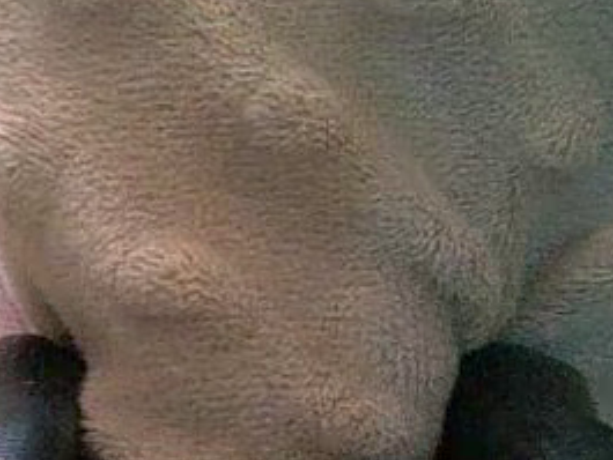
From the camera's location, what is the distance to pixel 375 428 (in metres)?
0.075

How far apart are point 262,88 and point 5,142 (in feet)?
0.069

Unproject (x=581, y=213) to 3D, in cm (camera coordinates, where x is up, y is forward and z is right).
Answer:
(0.1, 8.8, 2.4)

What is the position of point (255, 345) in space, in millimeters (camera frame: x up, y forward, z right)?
(-9, 74, -4)

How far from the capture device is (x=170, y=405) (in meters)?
0.074

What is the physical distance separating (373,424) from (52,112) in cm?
3.6

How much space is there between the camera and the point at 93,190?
2.95 inches

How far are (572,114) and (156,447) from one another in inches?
1.74

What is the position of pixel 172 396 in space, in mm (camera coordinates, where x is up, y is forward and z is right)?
(-13, 74, -11)

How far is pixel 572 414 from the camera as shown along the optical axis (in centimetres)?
7.8

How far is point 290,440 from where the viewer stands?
0.241ft

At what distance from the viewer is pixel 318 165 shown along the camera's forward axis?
0.076m

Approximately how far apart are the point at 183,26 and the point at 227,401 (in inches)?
1.15

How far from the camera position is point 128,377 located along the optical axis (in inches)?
2.95

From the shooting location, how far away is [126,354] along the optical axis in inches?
2.95

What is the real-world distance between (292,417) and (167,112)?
0.085 feet

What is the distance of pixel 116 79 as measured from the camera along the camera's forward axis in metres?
0.075
